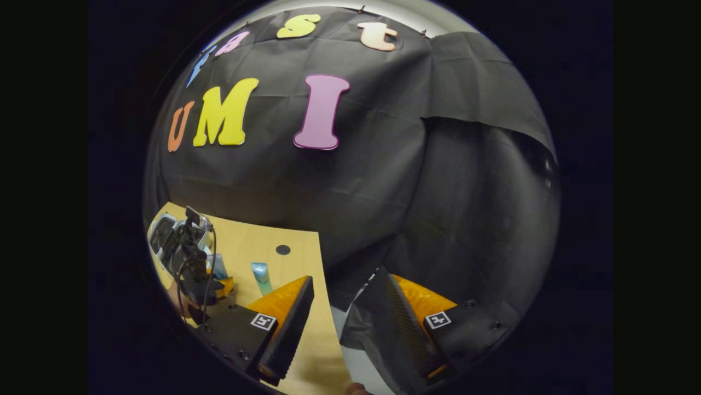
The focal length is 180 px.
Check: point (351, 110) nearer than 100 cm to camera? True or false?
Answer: true
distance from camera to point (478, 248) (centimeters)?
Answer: 48.2 cm
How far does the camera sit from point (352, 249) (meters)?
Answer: 0.864 m
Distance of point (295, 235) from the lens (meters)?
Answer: 0.723 m
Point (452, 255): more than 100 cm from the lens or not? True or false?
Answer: false
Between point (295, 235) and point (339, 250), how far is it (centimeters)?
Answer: 24.2 cm
